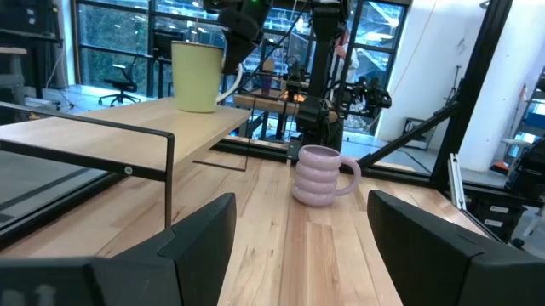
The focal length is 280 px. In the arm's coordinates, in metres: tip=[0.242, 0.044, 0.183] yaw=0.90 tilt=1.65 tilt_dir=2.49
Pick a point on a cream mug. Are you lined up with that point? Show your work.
Cream mug: at (196, 76)
Spot straight below the gripper: below the image
Error right in the image ≈ -0.159 m
Error up in the image ≈ 0.401 m
Image right, in the arm's axes = (cos(yaw), sin(yaw)) = (cos(0.90), sin(0.90)) = (0.622, 0.783)
Image up, in the arm's axes = (-sin(yaw), cos(yaw)) = (-0.783, 0.622)
Move = error right × image right + error up × image up = -0.159 × (0.622, 0.783) + 0.401 × (-0.783, 0.622) = (-0.413, 0.125) m
New position = tip + move = (0.242, 0.044) + (-0.413, 0.125) = (-0.171, 0.169) m
Length of the move = √((-0.413)² + 0.125²) = 0.432 m
Lined up (within 0.02 m)? 0.432 ≥ 0.02, so no
